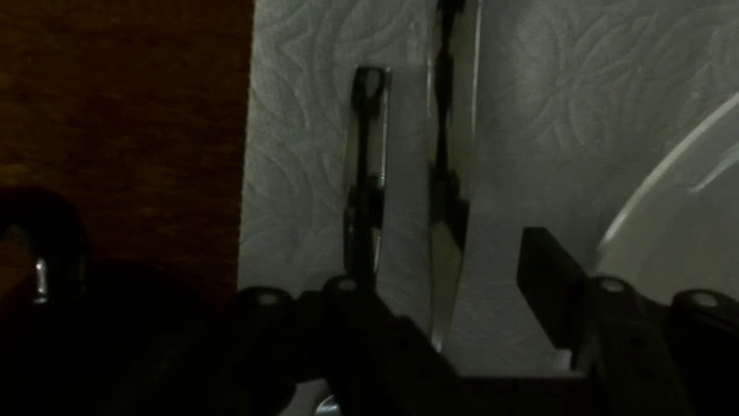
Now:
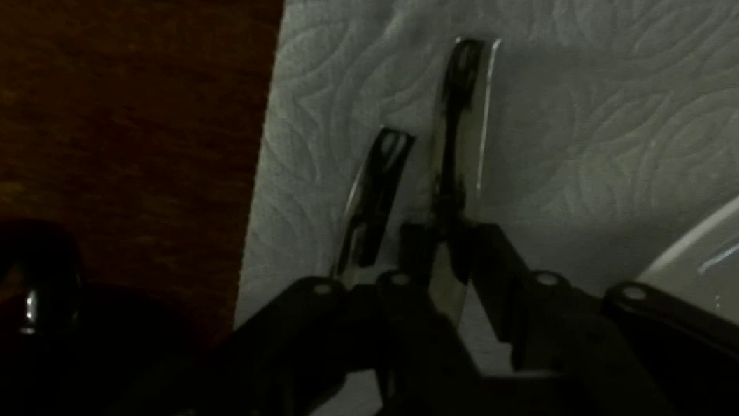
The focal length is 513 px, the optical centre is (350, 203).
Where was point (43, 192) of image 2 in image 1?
[45, 171]
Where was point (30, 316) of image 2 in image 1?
[41, 285]
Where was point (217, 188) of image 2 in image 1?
[210, 153]
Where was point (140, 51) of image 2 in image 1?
[121, 23]
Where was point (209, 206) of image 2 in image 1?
[204, 172]
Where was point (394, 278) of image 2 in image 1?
on the gripper
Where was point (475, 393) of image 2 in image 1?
on the gripper
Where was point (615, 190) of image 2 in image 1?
[606, 120]
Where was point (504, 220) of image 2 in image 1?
[494, 157]
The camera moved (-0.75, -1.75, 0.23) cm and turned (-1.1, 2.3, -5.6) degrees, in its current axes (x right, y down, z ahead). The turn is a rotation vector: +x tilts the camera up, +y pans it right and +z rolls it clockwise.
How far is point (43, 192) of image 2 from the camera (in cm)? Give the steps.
In image 1: (45, 171)
Lens distortion: small
With the camera's turn undone = (45, 171) rotated by (1.1, -2.3, 5.6) degrees = (21, 129)
Disparity in y = 129 - 192 = -63 px
Pixels from centre = 129 - 203 = -74 px
Depth = (focal length × move down - pixels from centre × move ahead) / disparity = (513 × (-1.75) - (-74) × 0.23) / (-63) = (-897.75 - (-17.02)) / (-63) = -880.73 / (-63) = 14.0 cm
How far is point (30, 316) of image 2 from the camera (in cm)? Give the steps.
In image 1: (41, 285)
Lens distortion: small
With the camera's turn undone = (41, 285) rotated by (1.1, -2.3, 5.6) degrees = (7, 245)
Disparity in y = 245 - 316 = -71 px
Pixels from centre = 245 - 203 = 42 px
Depth = (focal length × move down - pixels from centre × move ahead) / disparity = (513 × (-1.75) - 42 × 0.23) / (-71) = (-897.75 - 9.66) / (-71) = -907.41 / (-71) = 12.8 cm
